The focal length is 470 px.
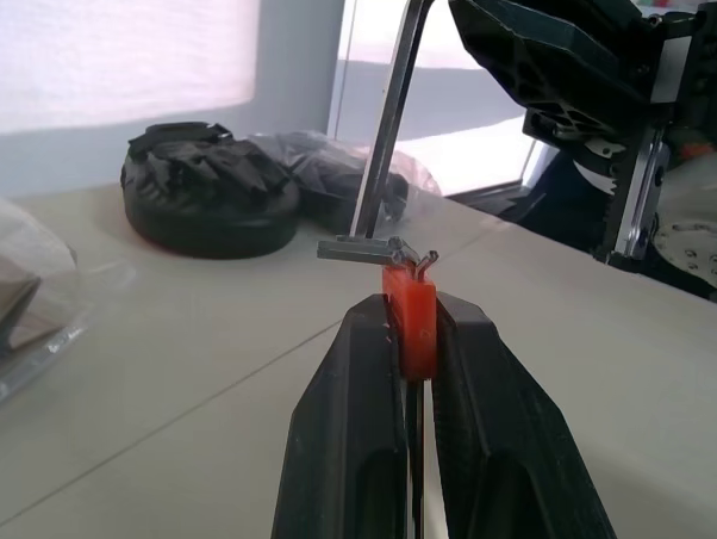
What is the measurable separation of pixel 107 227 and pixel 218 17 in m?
0.495

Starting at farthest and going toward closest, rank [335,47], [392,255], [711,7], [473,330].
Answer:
1. [335,47]
2. [711,7]
3. [392,255]
4. [473,330]

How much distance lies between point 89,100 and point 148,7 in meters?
0.166

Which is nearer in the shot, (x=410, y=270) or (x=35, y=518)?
(x=410, y=270)

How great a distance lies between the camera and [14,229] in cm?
32.7

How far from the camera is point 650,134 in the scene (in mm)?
138

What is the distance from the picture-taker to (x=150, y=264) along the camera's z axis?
0.443m

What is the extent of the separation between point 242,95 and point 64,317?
68.5 centimetres

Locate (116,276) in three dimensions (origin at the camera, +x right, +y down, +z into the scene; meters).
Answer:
(-0.214, 0.006, 0.413)

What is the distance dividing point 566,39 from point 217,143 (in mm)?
518

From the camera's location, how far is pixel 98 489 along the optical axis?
24.3 cm

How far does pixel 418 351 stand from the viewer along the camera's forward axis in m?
0.083

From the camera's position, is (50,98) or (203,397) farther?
(50,98)

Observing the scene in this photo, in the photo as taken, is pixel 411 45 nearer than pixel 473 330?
No

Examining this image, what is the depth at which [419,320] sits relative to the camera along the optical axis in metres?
0.084

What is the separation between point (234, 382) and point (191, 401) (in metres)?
0.032

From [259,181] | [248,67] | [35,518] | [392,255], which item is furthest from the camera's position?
[248,67]

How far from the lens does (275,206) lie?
506 millimetres

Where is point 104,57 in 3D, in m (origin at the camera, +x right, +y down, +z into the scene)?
(-0.369, -0.308, 0.680)

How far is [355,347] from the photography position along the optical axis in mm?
73

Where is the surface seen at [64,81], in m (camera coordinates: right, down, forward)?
(-0.409, -0.262, 0.652)

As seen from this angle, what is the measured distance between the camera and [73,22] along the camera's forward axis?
63.3 cm
